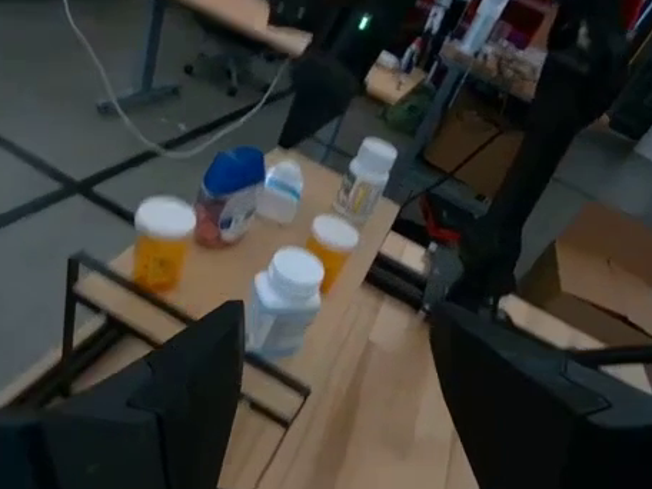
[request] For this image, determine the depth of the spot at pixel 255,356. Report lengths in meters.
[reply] 0.319 meters
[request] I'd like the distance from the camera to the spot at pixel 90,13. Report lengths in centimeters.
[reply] 364.7 centimeters
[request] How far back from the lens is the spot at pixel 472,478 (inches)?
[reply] 21.0 inches
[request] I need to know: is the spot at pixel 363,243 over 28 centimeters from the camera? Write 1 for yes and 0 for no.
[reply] 1
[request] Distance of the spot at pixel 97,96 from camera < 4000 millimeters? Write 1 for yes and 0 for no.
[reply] 1
